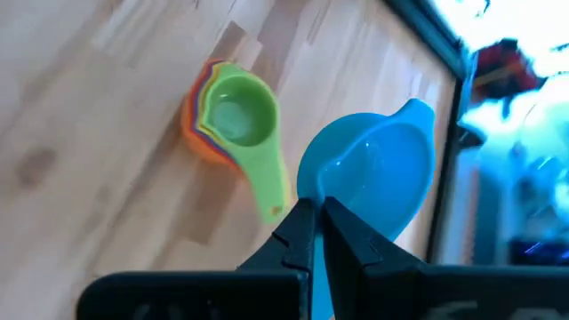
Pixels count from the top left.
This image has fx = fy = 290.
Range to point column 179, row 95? 28.1 cm
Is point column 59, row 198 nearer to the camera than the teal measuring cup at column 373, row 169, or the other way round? The teal measuring cup at column 373, row 169
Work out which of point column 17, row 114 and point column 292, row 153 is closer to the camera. Point column 17, row 114
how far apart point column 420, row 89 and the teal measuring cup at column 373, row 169 41.0 cm
